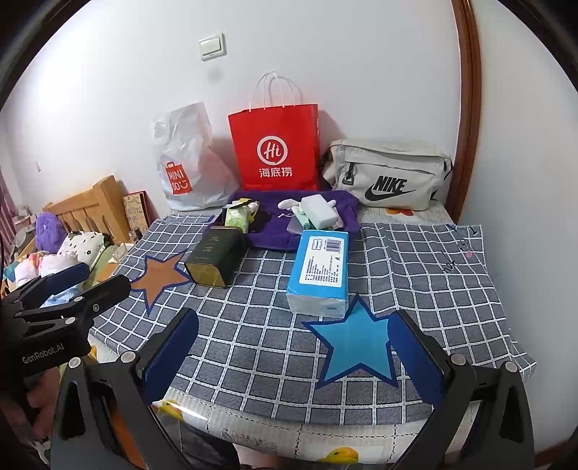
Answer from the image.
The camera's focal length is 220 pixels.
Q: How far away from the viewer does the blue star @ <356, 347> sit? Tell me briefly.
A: Roughly 29.1 cm from the viewpoint.
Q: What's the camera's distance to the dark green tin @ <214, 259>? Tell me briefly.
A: 38.0 cm from the camera.
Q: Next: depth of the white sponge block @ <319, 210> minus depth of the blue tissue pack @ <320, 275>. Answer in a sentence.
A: The white sponge block @ <319, 210> is farther by 14.1 cm.
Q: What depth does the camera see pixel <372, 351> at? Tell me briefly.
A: 28.1 cm, roughly.
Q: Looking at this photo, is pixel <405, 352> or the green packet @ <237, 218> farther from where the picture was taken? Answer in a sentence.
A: The green packet @ <237, 218> is further.
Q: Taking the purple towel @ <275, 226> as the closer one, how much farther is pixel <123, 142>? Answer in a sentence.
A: The gap is 15.3 cm.
